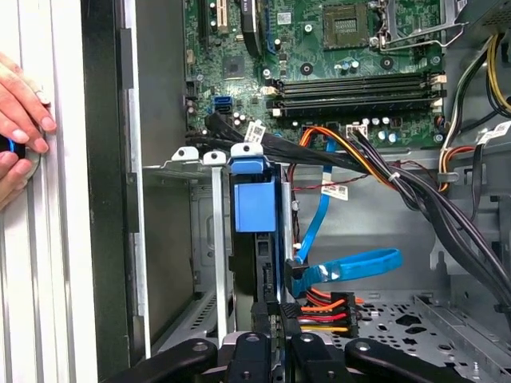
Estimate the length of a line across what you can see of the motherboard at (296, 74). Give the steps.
Real span ~ 23.7 cm
Edges: (186, 74), (441, 74)
Span in pixels = 441 - 186 = 255 px
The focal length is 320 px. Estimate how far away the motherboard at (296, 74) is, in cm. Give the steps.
Depth = focal length * real span / span in pixels = 320 * 23.7 / 255 = 29.7 cm
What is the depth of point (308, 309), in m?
0.171
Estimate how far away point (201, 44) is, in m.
0.314
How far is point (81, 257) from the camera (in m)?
0.354
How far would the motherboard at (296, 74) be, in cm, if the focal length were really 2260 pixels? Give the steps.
Depth = focal length * real span / span in pixels = 2260 * 23.7 / 255 = 210.0 cm
